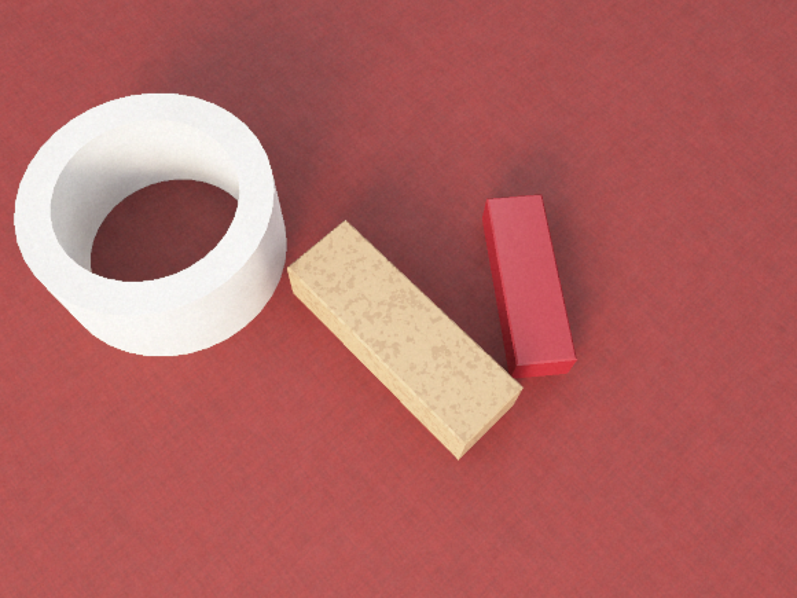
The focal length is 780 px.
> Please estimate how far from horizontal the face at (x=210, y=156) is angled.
90°
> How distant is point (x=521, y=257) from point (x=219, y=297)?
0.130 m
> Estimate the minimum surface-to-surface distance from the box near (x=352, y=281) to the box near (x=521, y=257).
0.008 m
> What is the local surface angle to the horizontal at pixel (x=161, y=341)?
90°
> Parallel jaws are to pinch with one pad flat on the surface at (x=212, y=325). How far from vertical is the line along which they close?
90°
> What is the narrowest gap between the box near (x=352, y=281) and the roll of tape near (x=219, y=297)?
0.009 m
